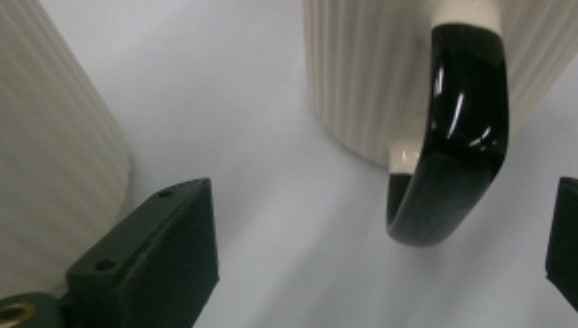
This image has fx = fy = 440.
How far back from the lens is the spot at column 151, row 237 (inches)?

About 3.0 in from the camera.

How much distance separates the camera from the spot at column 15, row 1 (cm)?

Roughly 9.9 cm.

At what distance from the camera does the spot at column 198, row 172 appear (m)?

Looks like 0.162 m.

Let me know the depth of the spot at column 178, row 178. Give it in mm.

About 161 mm.

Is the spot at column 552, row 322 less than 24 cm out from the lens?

Yes.

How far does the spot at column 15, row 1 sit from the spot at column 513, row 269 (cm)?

Roughly 15.3 cm.

